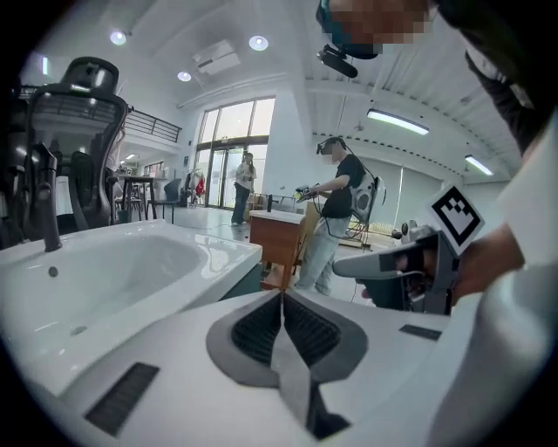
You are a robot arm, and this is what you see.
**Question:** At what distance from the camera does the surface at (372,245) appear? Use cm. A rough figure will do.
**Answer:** 308

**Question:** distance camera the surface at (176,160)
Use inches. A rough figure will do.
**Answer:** 181

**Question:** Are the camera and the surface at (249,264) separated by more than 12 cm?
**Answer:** yes

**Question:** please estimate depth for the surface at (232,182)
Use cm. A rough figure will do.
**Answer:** 453

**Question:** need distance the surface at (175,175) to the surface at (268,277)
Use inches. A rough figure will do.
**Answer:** 245

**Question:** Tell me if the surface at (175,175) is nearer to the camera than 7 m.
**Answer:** yes

